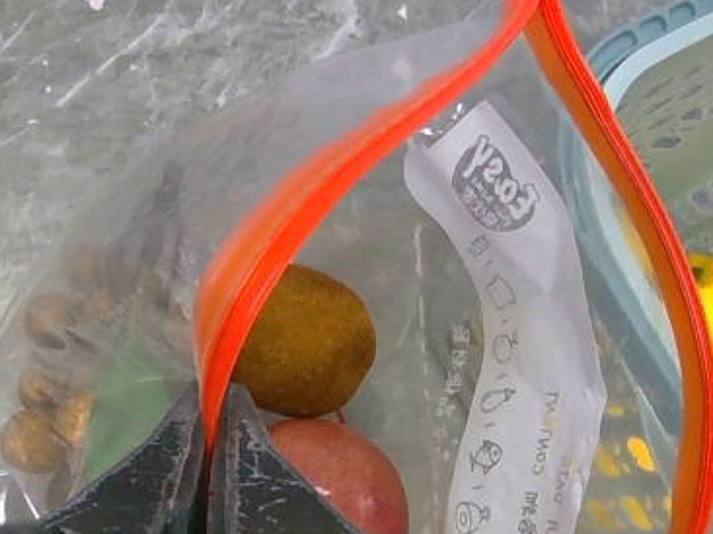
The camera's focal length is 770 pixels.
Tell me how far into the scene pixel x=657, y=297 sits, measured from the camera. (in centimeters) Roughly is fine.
It's 24 centimeters away.
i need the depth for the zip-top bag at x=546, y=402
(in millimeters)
It's about 215 millimeters away.
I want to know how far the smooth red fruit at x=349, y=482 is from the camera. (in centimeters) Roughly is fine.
25 centimeters, roughly.
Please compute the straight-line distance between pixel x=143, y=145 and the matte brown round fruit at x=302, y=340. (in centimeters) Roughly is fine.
18 centimeters
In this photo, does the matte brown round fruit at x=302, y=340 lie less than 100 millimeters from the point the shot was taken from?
No
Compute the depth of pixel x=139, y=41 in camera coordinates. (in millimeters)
The camera is 406 millimeters from pixel x=139, y=41.
